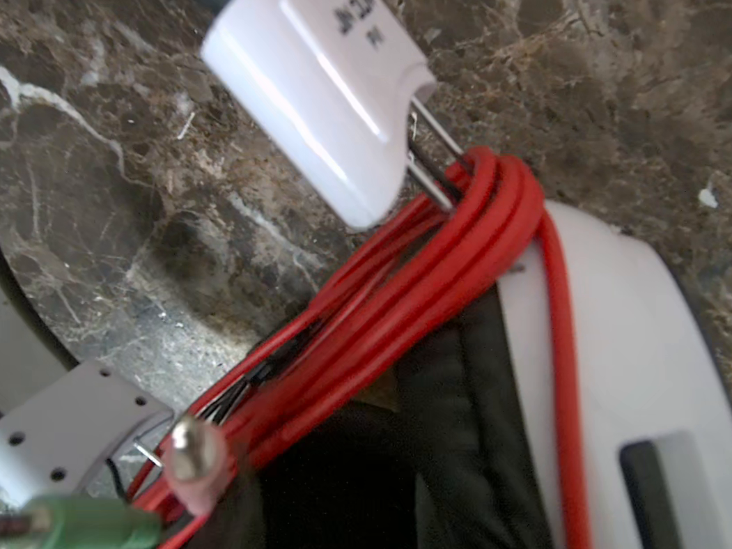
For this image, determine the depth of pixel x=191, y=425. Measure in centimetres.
7.7 cm or so.
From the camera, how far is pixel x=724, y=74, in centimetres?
It's about 15.9 cm away.
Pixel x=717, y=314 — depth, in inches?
6.9 in, roughly.
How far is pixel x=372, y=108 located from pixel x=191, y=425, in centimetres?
Roughly 5.5 cm.
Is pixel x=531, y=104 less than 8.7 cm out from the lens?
No.
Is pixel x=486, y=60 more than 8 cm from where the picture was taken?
Yes.
